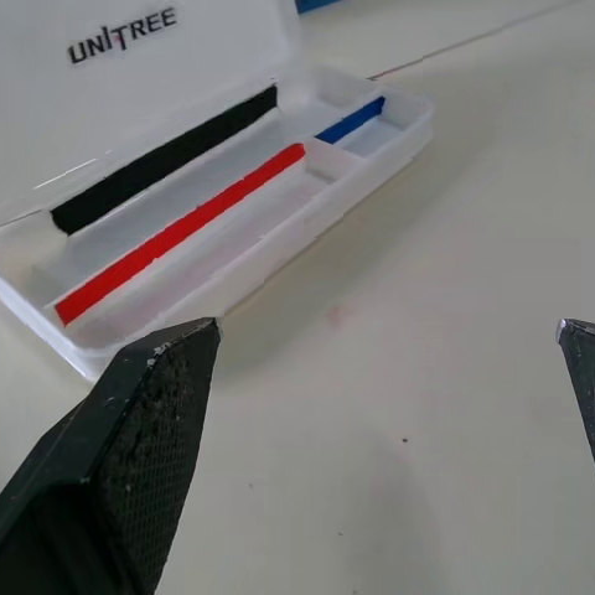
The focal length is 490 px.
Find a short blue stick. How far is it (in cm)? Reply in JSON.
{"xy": [350, 122], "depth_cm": 25.5}
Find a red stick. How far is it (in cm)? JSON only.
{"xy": [176, 234], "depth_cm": 20.4}
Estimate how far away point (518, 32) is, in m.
0.348
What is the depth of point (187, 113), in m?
0.221
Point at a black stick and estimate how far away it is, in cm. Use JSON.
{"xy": [164, 161], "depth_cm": 22.9}
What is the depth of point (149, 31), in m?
0.191
